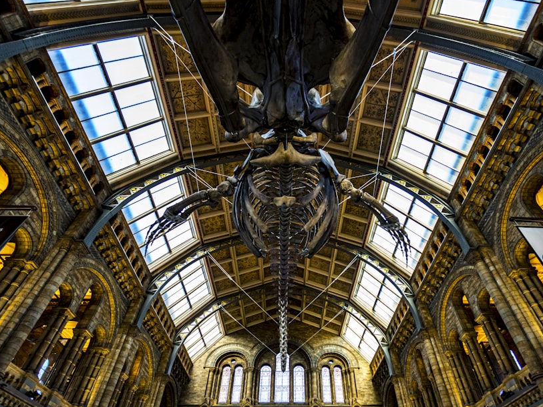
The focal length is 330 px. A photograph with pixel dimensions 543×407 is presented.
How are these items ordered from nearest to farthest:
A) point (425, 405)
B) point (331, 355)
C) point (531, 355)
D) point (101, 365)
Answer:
point (531, 355) < point (101, 365) < point (425, 405) < point (331, 355)

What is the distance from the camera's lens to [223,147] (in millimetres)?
14198

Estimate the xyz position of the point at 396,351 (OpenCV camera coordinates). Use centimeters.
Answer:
(680, 808, 1765)

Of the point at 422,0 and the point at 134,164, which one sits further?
the point at 134,164

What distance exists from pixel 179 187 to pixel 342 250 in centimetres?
860

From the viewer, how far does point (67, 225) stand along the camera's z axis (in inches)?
424

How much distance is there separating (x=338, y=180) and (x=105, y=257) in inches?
372

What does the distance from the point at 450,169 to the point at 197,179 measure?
9.48 metres

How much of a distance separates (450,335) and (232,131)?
489 inches

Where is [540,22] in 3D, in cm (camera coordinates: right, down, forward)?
(613, -413, 737)

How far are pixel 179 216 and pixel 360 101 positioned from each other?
25.9 feet

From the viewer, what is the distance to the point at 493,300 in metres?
9.20

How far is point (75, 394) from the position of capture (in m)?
11.7

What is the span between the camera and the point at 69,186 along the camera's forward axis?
10525 mm

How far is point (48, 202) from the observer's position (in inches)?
391

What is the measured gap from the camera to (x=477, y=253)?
996cm

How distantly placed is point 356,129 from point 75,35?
959cm

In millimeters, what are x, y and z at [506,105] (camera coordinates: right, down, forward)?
(6311, -2624, 8688)

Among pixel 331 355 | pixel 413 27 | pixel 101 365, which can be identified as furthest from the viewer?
pixel 331 355

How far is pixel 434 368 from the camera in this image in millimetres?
12484

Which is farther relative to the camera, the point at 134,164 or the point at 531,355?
the point at 134,164

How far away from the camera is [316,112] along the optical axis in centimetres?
499
